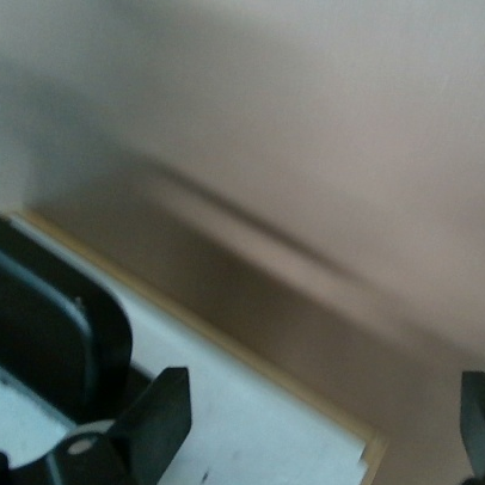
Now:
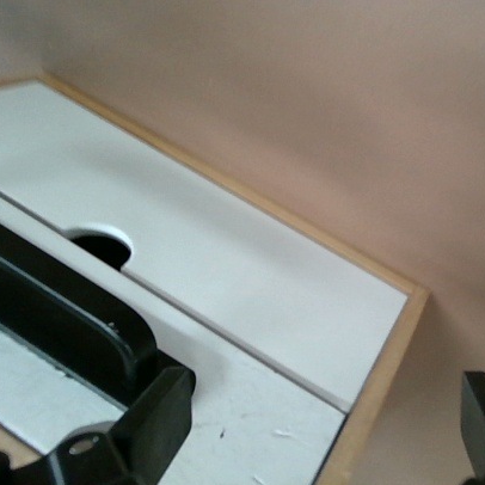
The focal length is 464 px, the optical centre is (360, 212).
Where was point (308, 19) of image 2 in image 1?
[273, 174]
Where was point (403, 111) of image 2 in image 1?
[360, 260]
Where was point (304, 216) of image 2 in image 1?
[265, 357]
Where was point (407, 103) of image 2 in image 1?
[364, 252]
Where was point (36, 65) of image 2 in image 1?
[19, 199]
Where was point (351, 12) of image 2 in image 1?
[312, 170]
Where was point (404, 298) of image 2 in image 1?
[363, 449]
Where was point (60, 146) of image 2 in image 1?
hidden
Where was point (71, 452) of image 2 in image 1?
on the gripper
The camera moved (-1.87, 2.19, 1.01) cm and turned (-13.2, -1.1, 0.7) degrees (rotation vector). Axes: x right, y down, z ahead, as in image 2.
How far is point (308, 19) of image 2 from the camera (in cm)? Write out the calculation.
In image 1: (273, 174)
Lens distortion: small
Without the rotation = (273, 174) rotated by (13.2, 1.1, -0.7) degrees = (277, 64)
Disparity in y = 64 − 19 = 45 px
Pixels from centre = 64 − 212 = -148 px
Depth = (focal length × move down − pixels from centre × move ahead) / disparity = (464 × 2.19 − (-148) × 1.01) / 45 = (1016.16 − (-149.48)) / 45 = 1165.64 / 45 = 25.9 cm
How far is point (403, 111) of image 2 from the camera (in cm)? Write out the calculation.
In image 1: (360, 260)
Lens distortion: small
Without the rotation = (360, 260) rotated by (13.2, 1.1, -0.7) degrees = (369, 153)
Disparity in y = 153 − 111 = 42 px
Pixels from centre = 153 − 212 = -59 px
Depth = (focal length × move down − pixels from centre × move ahead) / disparity = (464 × 2.19 − (-59) × 1.01) / 42 = (1016.16 − (-59.59)) / 42 = 1075.75 / 42 = 25.6 cm
